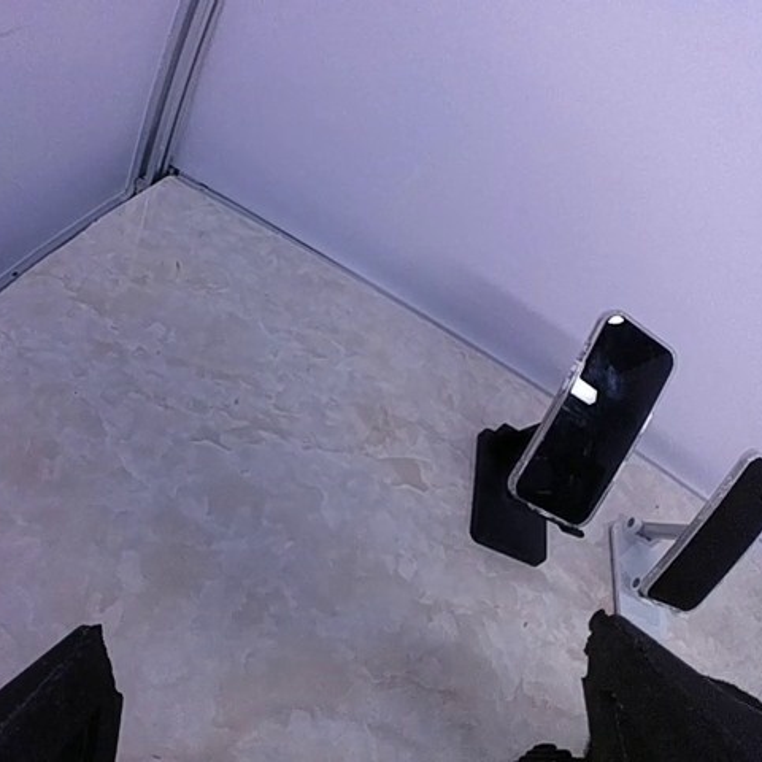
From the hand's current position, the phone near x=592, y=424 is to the right.
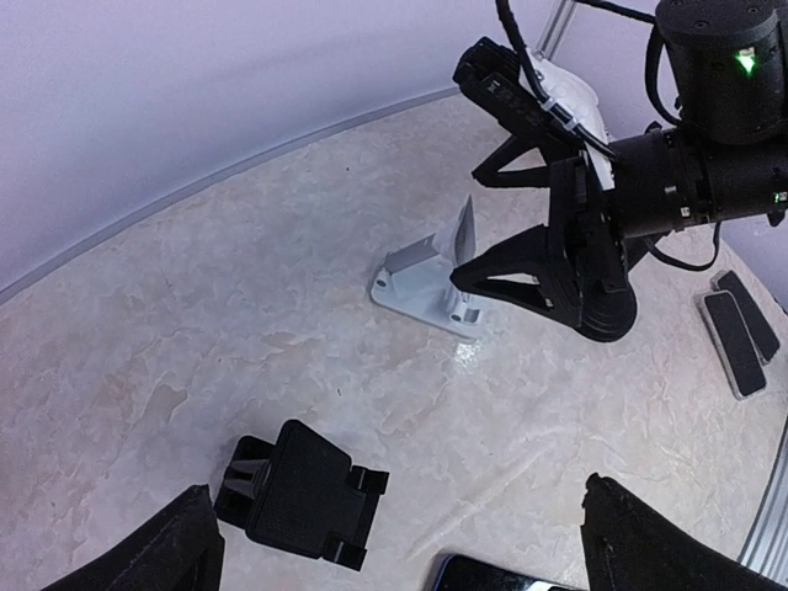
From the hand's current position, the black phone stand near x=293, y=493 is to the left.
